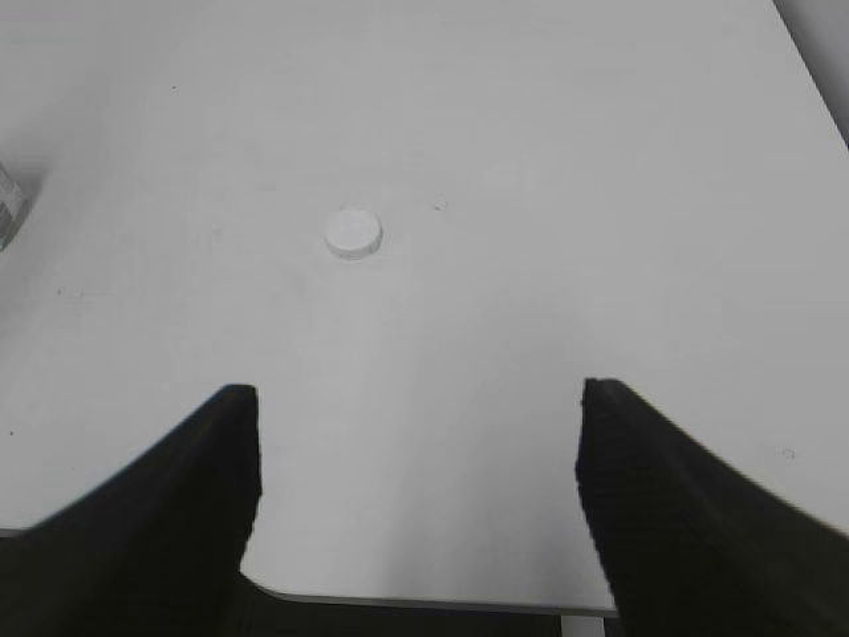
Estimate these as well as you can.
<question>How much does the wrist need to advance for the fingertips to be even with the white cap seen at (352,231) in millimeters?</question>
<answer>335mm.</answer>
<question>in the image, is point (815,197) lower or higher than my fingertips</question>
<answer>Higher.</answer>
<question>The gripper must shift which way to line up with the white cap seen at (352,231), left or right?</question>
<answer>Left.</answer>
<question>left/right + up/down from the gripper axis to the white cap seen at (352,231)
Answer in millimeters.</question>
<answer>Left by 42mm / down by 75mm.</answer>
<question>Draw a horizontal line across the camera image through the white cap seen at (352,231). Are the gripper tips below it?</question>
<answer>Yes.</answer>
